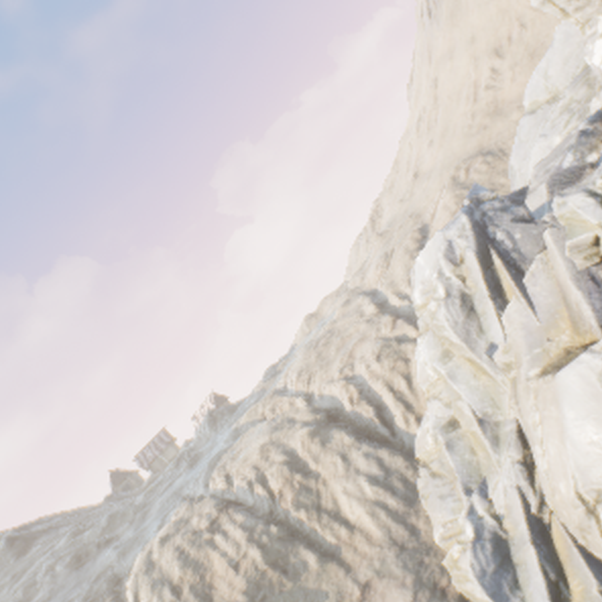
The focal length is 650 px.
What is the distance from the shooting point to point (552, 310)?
25.3 m

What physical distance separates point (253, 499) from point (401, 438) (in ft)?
38.3

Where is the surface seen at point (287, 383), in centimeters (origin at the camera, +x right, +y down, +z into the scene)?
(-148, 649, 5451)

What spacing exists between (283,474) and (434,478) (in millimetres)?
11072

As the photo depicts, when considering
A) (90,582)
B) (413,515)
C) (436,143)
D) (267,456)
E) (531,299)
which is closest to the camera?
(531,299)

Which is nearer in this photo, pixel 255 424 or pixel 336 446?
pixel 336 446

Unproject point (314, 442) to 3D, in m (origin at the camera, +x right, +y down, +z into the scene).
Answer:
(0.46, 8.02, 39.21)

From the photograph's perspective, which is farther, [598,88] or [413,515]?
[413,515]

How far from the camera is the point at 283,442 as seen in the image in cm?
4293

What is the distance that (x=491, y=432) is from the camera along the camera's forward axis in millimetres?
27733

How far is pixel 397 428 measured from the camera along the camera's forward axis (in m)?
36.2

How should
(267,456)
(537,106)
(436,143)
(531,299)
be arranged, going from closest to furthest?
(531,299), (537,106), (267,456), (436,143)

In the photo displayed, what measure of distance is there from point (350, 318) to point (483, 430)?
83.9 feet

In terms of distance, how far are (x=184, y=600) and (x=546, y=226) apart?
26.4 meters

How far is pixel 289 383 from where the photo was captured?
54183mm

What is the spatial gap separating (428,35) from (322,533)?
58.9 metres

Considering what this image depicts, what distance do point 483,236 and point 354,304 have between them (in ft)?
90.6

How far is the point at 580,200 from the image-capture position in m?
23.2

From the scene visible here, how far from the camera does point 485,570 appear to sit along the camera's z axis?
25.1 meters

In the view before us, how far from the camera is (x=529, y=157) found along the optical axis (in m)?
34.5

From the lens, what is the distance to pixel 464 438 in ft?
96.2

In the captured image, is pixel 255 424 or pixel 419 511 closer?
pixel 419 511

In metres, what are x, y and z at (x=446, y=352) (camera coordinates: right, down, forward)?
(6.27, 2.14, 30.62)
